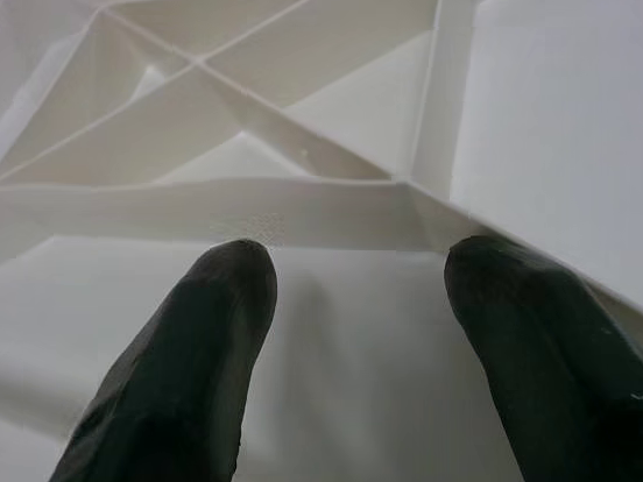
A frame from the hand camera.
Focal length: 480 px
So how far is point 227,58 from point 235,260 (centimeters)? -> The distance is about 11.3 cm.
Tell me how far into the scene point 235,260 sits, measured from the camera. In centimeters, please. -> About 8.4 cm.
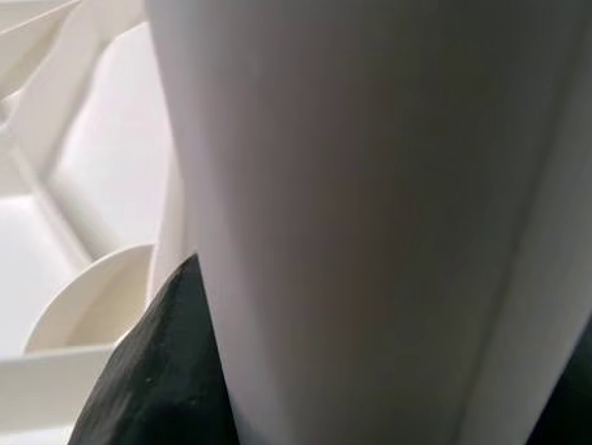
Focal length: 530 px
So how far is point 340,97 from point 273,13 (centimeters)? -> The distance is about 0.9 cm.
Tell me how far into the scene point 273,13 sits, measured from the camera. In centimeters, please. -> About 4.3 cm.
